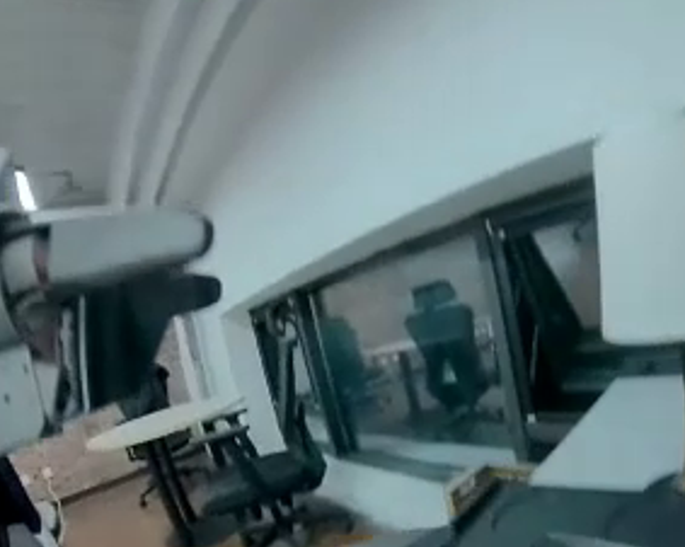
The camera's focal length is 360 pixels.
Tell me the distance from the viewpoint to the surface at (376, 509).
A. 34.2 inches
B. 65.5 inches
B. 65.5 inches

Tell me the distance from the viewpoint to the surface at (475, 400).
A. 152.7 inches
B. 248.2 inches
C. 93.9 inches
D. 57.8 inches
D. 57.8 inches

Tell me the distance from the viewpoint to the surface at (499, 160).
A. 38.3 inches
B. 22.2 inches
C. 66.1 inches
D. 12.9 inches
A. 38.3 inches

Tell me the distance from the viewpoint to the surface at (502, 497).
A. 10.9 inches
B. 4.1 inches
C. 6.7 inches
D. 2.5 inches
A. 10.9 inches

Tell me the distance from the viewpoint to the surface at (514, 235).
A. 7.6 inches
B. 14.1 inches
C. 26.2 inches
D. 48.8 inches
D. 48.8 inches

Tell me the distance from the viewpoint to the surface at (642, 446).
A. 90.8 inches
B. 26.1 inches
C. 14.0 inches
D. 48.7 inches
C. 14.0 inches

